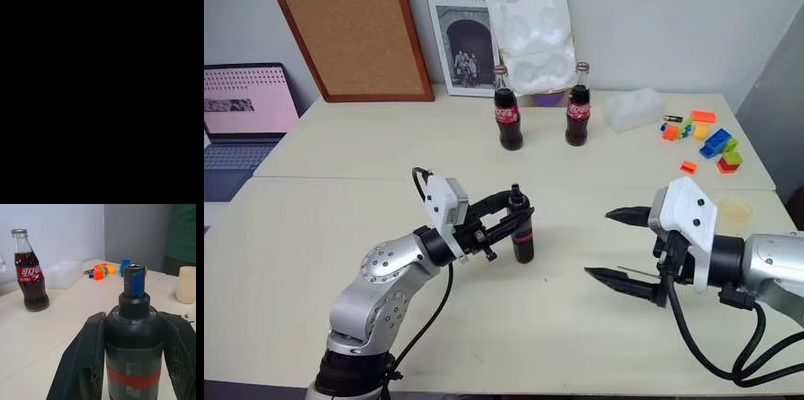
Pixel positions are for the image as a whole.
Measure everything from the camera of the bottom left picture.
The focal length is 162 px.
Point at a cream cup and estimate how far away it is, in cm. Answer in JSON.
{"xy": [189, 283], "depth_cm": 40.4}
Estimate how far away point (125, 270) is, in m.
0.079
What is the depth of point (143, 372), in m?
0.083
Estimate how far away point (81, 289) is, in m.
0.522
